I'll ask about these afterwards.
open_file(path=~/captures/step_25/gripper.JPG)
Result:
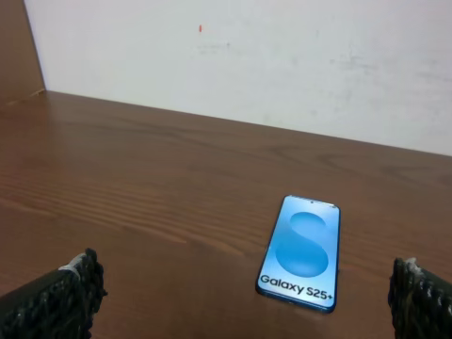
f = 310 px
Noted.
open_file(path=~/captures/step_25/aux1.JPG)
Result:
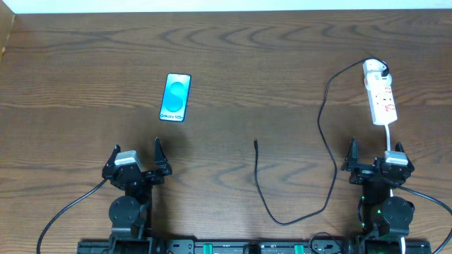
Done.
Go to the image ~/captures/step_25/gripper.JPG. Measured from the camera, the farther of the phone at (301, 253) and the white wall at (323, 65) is the white wall.
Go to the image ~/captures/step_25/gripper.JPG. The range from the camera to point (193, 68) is 59.4 cm.
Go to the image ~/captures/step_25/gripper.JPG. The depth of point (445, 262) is 32.3 cm.
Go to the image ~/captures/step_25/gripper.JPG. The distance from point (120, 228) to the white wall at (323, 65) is 42.4 cm.
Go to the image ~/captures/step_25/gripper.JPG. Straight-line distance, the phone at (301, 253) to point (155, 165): 25.6 cm.
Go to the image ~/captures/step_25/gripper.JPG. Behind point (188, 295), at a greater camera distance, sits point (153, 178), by 15.8 cm.
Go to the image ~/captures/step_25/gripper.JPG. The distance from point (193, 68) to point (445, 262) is 50.8 cm.
